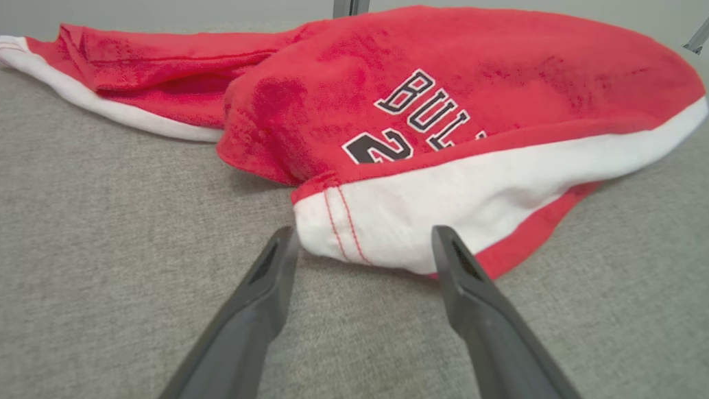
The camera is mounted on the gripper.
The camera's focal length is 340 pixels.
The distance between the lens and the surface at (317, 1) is 0.551 m.
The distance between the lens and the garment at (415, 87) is 0.143 m.
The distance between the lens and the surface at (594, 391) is 0.106 m.
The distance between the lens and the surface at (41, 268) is 0.112 m.
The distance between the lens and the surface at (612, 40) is 0.175 m.
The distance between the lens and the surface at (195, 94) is 0.170 m.
